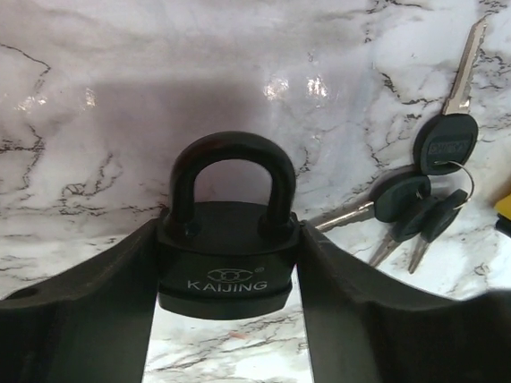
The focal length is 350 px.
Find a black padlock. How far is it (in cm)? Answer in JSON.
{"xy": [227, 252], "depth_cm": 11.8}
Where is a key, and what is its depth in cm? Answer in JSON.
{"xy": [444, 214], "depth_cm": 15.7}
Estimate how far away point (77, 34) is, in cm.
10.8
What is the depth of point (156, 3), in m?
0.107
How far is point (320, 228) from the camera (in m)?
0.171
